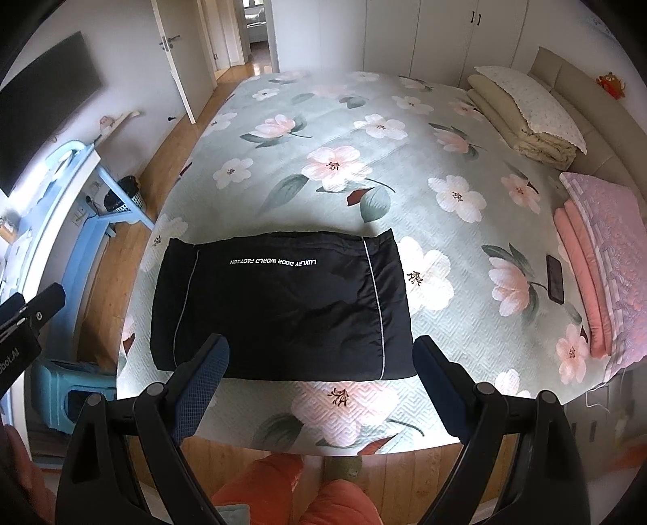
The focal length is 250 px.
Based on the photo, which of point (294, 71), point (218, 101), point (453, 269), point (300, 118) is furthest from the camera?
point (218, 101)

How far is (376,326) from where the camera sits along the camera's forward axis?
40.9 cm

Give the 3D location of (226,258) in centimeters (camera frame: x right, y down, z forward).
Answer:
(-18.6, -2.2, 46.0)

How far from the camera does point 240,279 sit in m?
0.436

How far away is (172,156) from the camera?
1.601m

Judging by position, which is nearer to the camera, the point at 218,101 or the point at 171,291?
the point at 171,291

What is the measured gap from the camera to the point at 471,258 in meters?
0.551

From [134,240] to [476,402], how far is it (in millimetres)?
1735

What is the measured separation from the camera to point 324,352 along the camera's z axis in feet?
1.281

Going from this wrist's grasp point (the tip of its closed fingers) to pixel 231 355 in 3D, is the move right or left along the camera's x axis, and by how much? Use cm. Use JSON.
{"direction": "left", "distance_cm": 15.9}

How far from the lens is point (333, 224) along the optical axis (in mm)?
592

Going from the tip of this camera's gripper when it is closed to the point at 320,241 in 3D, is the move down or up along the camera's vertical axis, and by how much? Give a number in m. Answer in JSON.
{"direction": "up", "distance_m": 0.089}

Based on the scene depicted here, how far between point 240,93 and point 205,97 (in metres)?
1.574

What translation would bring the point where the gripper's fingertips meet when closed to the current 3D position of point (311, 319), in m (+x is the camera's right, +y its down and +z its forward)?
(-0.019, 0.046, 0.283)

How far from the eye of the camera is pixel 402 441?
38.5 cm

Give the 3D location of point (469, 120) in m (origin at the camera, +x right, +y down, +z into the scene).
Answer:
(0.695, -0.710, 0.871)

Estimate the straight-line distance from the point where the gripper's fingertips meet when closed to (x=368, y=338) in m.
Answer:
0.292

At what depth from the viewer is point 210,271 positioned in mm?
457

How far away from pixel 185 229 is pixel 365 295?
50.2 centimetres

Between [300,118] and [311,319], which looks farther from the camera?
[300,118]

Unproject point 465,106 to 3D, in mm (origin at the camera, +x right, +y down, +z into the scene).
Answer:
(744, -853, 932)

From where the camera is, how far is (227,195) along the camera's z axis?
0.645m

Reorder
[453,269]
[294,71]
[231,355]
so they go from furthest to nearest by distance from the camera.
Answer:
1. [294,71]
2. [453,269]
3. [231,355]

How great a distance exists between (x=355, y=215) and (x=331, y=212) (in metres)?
0.059

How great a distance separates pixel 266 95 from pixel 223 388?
118.8cm

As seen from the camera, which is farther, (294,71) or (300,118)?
(294,71)

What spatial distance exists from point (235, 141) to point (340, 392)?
33.36 inches
